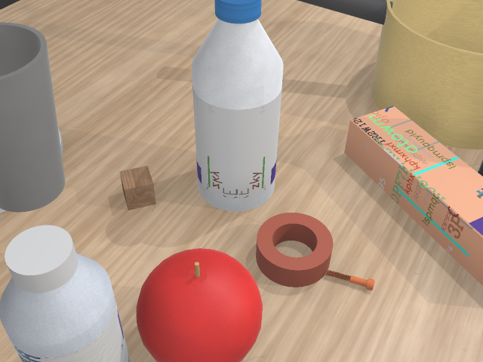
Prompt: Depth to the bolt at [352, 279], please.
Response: around 381 mm

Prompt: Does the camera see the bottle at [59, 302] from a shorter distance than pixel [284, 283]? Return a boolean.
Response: true

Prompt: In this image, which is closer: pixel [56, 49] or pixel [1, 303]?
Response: pixel [1, 303]

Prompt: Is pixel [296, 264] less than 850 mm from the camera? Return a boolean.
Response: true

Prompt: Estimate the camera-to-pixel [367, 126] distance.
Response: around 459 mm

